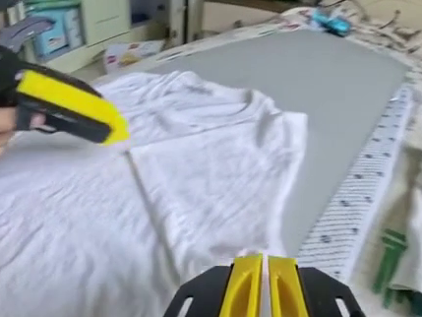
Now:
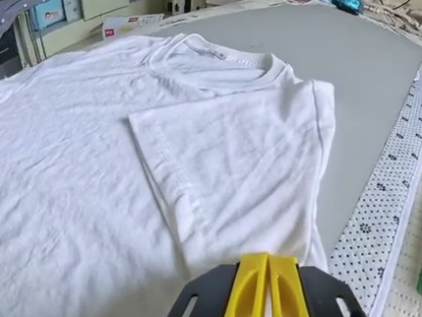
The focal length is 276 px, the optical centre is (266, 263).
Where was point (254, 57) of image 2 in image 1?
[237, 93]
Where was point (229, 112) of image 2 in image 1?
[213, 143]
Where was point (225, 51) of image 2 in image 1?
[213, 87]
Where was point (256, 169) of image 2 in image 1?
[231, 190]
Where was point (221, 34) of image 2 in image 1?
[212, 69]
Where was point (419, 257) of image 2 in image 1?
[376, 262]
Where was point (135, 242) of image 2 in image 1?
[137, 257]
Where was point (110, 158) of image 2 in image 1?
[117, 188]
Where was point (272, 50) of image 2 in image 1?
[255, 85]
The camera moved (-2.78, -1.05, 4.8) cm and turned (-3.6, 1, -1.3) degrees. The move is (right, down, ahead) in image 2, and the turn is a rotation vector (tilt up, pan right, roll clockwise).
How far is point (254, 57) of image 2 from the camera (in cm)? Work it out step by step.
Match in image 1: (237, 93)
Lens distortion: too large to triangulate
Estimated depth ≈ 32.2 cm
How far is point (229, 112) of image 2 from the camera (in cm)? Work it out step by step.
Match in image 1: (213, 143)
Lens distortion: too large to triangulate
Estimated depth ≈ 24.5 cm
